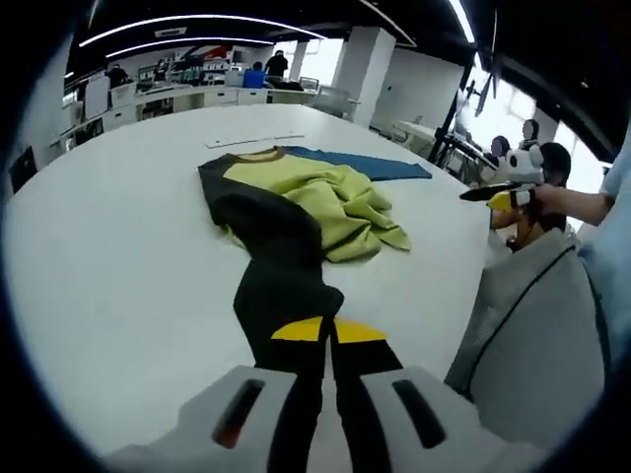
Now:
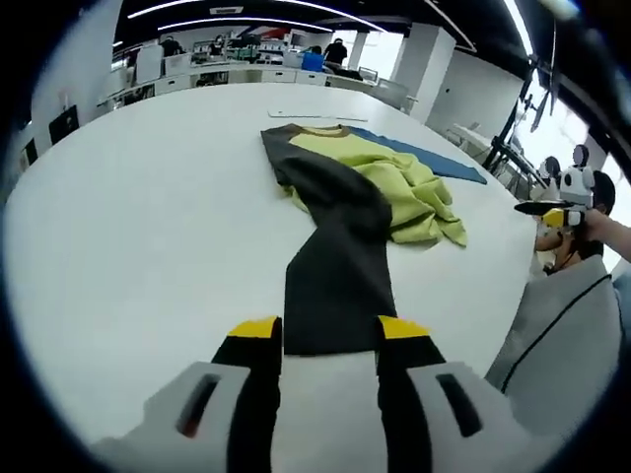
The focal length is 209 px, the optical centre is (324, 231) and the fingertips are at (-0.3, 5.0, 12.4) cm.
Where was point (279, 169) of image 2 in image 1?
[214, 209]
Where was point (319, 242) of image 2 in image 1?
[257, 275]
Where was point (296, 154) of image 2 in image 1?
[229, 190]
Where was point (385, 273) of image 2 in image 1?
[324, 295]
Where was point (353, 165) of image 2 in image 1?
[284, 191]
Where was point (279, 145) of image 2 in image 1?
[214, 181]
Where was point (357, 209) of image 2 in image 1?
[289, 237]
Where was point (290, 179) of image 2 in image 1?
[224, 218]
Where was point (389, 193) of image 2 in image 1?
[320, 215]
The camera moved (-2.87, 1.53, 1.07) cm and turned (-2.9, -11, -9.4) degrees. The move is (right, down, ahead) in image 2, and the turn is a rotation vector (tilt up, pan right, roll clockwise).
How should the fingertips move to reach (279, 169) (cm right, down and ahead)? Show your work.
In image 1: (214, 209)
Lens distortion: too large to triangulate
Depth by eye ≈ 24.4 cm
Right of the camera ≈ -5.6 cm
Down from the camera ≈ -7.6 cm
Offset = (right, down, depth) - fingertips = (-5.6, -7.6, 24.4) - (-0.3, 5.0, 12.4) = (-5.3, -12.6, 12.0) cm
Between the fingers? no
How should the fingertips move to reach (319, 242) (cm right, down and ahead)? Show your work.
In image 1: (257, 275)
Lens distortion: too large to triangulate
Depth by eye ≈ 19.1 cm
Right of the camera = (x - centre x) × depth / focal length = (319 - 324) × 19.1 / 209 = -0.5 cm
Down from the camera = (y - centre y) × depth / focal length = (242 - 231) × 19.1 / 209 = 1.0 cm
Offset = (right, down, depth) - fingertips = (-0.5, 1.0, 19.1) - (-0.3, 5.0, 12.4) = (-0.2, -4.0, 6.7) cm
Between the fingers? no
